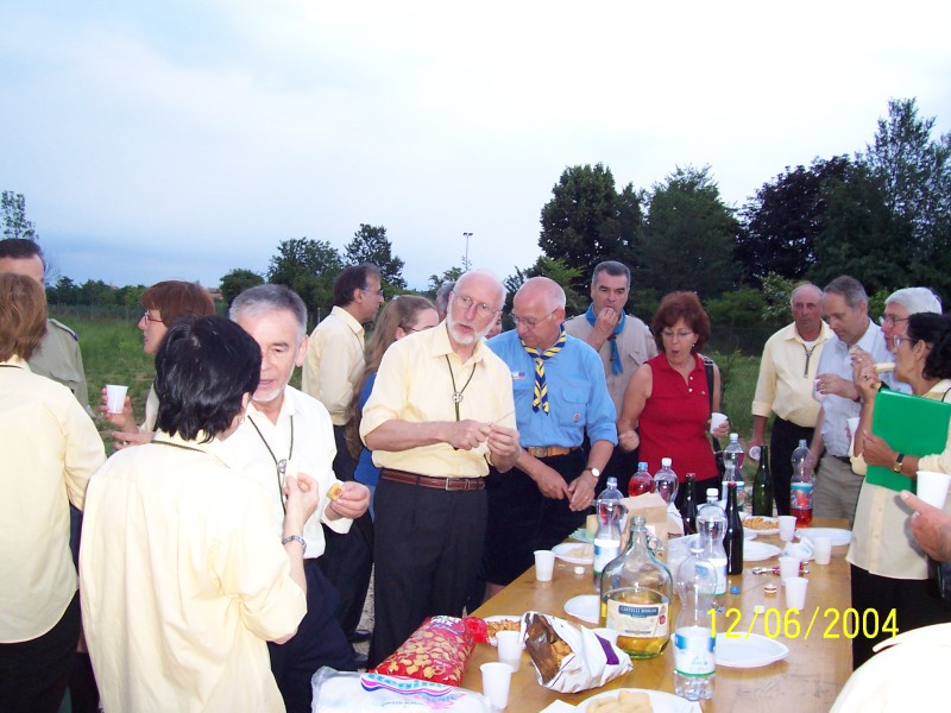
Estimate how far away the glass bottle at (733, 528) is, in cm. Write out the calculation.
Opposite edges: (733, 481), (733, 575)
True size ≈ 30.0 cm
Size in the image = 575 - 481 = 94 px
Focal length ≈ 1020 px
Distance from the camera = focal length * true size / size in the image = 1020 * 30.0 / 94 = 325.5 cm
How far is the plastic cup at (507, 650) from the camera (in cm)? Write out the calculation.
Opposite edges: (511, 630), (514, 671)
True size ≈ 9.4 cm
Size in the image = sqrt((514 - 511)^2 + (671 - 630)^2) = 41 px
Distance from the camera = focal length * true size / size in the image = 1020 * 9.4 / 41 = 233.9 cm
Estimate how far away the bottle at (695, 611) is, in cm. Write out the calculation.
Opposite edges: (697, 541), (691, 701)
True size ≈ 34.2 cm
Size in the image = sqrt((697 - 691)^2 + (701 - 541)^2) = 160 px
Distance from the camera = focal length * true size / size in the image = 1020 * 34.2 / 160 = 218.0 cm
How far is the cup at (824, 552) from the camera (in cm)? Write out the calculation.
Opposite edges: (823, 536), (823, 565)
True size ≈ 9.6 cm
Size in the image = 565 - 536 = 29 px
Distance from the camera = focal length * true size / size in the image = 1020 * 9.6 / 29 = 337.7 cm
